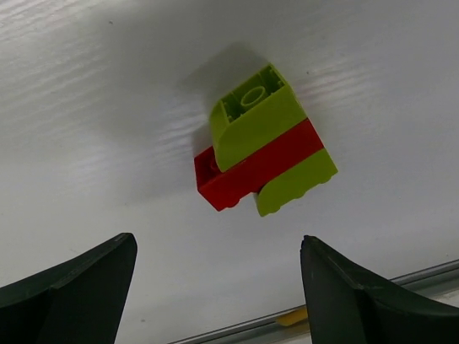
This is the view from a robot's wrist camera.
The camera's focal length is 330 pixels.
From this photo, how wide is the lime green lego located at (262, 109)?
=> 4.2cm
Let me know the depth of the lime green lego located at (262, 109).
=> 14.4cm
